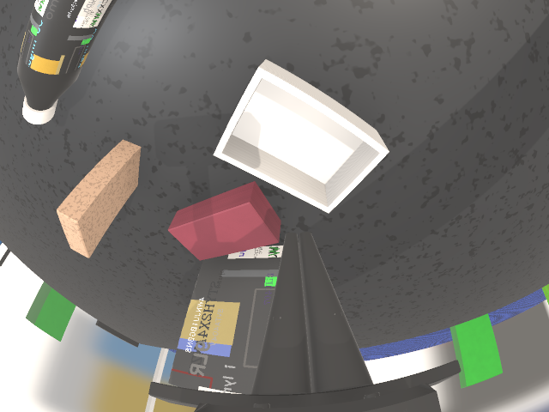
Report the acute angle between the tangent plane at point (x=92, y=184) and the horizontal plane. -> around 90 deg
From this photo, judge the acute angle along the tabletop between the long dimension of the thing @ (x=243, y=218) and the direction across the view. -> around 27 deg
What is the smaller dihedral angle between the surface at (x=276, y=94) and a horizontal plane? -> around 0 deg
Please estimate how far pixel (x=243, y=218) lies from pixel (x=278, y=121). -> around 7.2 cm
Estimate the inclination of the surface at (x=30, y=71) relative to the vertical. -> around 76 deg
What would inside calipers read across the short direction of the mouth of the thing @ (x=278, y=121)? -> around 4.9 cm
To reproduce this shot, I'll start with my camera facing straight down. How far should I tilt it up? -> around 43 deg
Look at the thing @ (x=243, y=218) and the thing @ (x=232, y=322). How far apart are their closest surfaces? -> around 1.1 cm
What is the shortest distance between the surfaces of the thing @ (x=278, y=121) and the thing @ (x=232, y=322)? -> around 7.6 cm
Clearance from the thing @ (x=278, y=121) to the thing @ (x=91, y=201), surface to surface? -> around 7.1 cm
